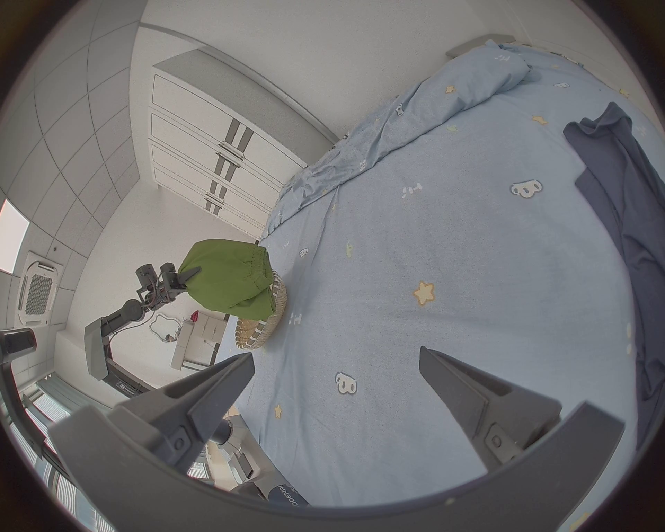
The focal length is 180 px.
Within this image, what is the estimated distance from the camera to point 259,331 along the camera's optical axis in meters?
0.439

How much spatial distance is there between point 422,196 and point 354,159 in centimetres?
36.8

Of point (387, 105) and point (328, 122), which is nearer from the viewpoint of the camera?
point (387, 105)

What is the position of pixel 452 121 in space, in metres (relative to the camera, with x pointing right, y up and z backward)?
(0.326, 0.393, -0.342)

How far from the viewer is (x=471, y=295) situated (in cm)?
19.5

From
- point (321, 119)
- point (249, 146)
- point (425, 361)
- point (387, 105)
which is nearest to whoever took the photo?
point (425, 361)

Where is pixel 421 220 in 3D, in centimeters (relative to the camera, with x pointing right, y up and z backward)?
(16.8, 8.7, -31.0)

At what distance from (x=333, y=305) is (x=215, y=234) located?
2522mm

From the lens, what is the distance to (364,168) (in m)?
0.560

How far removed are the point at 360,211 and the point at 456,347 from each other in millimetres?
393

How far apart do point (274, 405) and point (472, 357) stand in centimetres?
44.8

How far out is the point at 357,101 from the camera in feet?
3.589

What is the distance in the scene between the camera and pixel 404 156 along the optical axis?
1.436 feet

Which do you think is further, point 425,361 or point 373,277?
point 373,277

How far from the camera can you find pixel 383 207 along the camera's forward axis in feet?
1.346

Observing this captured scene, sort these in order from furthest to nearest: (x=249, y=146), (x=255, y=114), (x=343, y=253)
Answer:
1. (x=249, y=146)
2. (x=255, y=114)
3. (x=343, y=253)

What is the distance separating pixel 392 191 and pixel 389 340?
0.338 meters

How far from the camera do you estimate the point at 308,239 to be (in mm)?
651

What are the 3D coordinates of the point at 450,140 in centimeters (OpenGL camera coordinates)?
(28.5, 30.2, -32.5)

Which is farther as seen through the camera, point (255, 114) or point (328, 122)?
point (328, 122)

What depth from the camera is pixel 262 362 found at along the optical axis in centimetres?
50.6

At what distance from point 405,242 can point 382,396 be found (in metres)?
0.260

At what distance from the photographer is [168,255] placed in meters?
1.980
